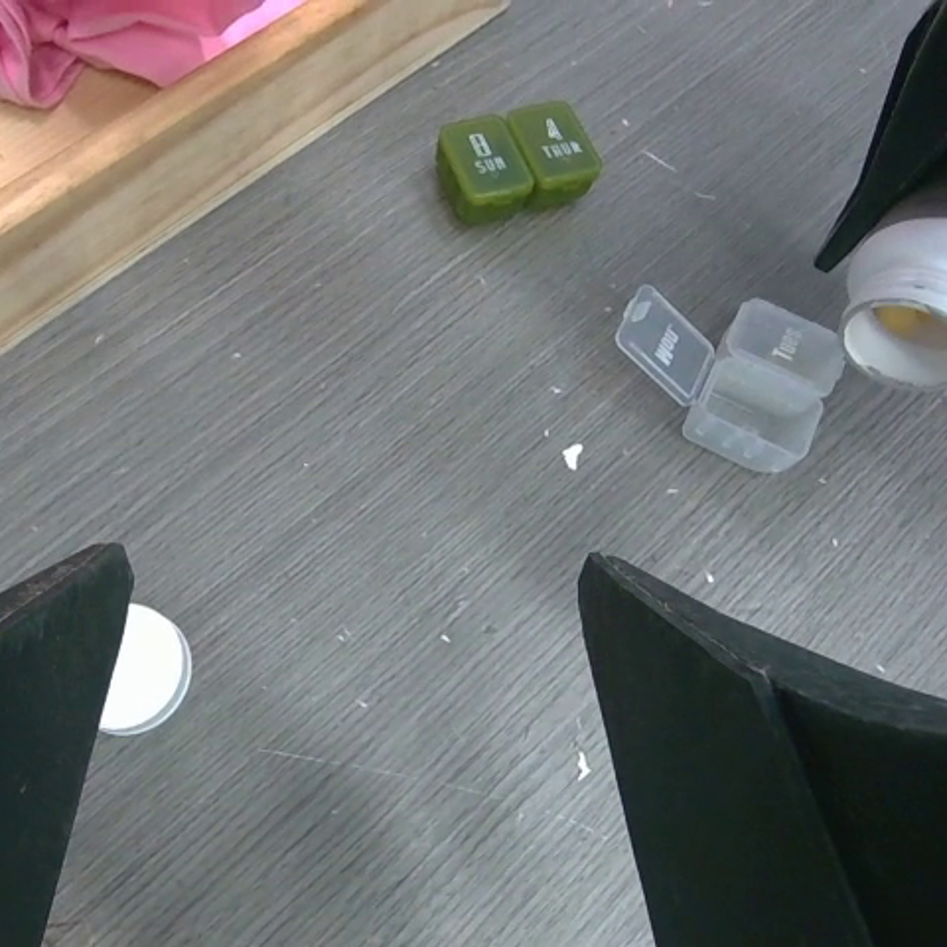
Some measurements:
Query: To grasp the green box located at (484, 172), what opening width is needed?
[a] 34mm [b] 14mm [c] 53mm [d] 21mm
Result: a
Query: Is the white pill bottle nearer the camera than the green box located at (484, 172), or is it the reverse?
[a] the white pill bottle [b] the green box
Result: a
